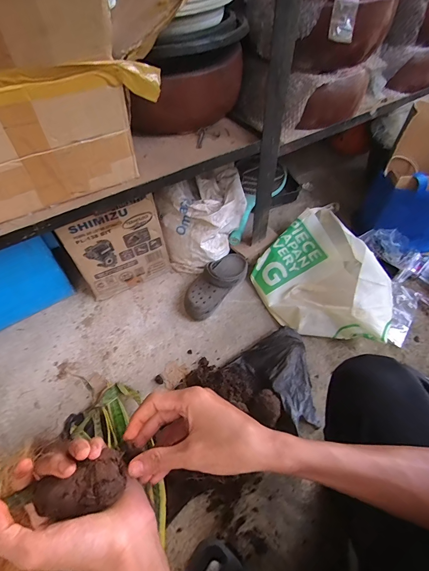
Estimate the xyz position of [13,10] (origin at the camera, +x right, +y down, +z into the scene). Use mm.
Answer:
(-212, -291, 329)

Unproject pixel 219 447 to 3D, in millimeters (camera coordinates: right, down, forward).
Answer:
(4, 137, 264)

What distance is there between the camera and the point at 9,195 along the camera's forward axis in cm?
51.7

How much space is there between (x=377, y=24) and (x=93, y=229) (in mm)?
789

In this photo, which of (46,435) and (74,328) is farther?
(74,328)

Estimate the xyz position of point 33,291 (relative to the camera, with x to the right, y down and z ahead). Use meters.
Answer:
(-0.504, 0.017, 0.867)

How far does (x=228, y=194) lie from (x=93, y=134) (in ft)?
1.453

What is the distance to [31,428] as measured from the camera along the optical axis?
740mm

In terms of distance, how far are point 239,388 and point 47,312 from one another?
59.9 cm

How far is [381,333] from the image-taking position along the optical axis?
0.750 metres

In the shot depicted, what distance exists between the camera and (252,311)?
2.963 feet

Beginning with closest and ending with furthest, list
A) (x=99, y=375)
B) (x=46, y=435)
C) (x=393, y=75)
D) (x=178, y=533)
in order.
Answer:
(x=178, y=533) → (x=46, y=435) → (x=99, y=375) → (x=393, y=75)

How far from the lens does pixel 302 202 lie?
45.39 inches

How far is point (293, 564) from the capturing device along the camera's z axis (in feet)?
1.969

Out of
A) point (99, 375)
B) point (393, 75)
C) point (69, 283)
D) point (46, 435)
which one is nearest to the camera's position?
point (46, 435)

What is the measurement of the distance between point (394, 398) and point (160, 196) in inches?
29.23

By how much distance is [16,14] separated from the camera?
1.097ft

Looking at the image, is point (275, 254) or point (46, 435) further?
point (275, 254)

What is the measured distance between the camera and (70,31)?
0.379 m

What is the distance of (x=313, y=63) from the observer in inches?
28.31

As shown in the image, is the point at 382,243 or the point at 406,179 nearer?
the point at 406,179

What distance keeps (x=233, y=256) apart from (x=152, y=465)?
727mm

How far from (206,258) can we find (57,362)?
495mm
